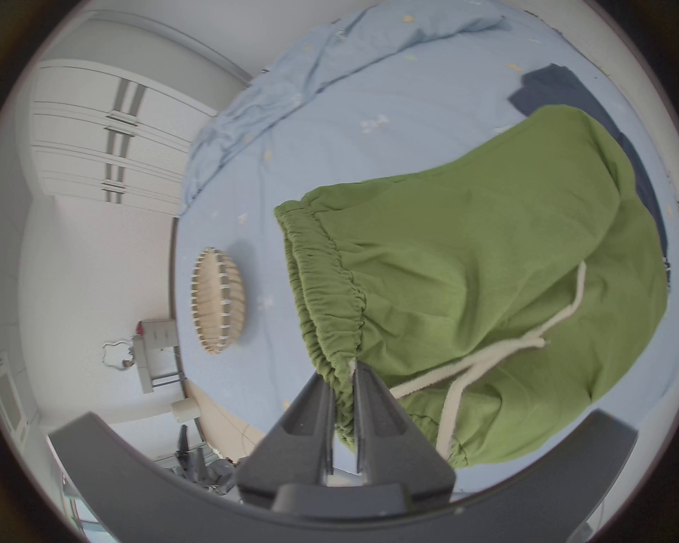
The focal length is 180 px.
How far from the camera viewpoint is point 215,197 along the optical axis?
586 millimetres

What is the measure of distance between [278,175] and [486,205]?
419mm

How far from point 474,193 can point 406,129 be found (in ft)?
0.56

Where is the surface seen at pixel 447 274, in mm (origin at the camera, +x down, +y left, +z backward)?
(2, -99, -153)

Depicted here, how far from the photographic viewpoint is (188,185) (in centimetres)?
71.3

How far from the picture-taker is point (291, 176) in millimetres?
371

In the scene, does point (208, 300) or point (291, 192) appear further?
point (208, 300)

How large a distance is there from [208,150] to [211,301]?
59.2 centimetres

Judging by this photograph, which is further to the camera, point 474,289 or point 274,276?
point 274,276

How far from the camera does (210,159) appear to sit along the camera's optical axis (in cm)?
57.1

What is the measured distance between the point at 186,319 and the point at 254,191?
740mm

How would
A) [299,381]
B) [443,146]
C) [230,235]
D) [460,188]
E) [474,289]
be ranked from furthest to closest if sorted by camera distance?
1. [230,235]
2. [299,381]
3. [443,146]
4. [460,188]
5. [474,289]

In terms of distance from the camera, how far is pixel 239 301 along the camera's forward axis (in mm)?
377

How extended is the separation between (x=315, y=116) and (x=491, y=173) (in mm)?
395

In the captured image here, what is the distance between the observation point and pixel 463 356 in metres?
0.15

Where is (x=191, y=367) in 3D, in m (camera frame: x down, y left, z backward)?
(0.478, 0.740, -0.699)

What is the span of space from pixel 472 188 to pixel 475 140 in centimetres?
10.6

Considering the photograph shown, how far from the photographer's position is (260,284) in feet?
1.31

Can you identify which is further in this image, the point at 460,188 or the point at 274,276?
the point at 274,276

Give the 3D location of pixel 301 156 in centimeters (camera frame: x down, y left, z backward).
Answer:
(-25.6, 8.2, -36.2)

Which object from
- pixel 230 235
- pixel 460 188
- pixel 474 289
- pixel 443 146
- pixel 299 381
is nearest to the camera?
pixel 474 289

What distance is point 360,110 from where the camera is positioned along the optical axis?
0.29 m

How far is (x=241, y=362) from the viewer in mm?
441
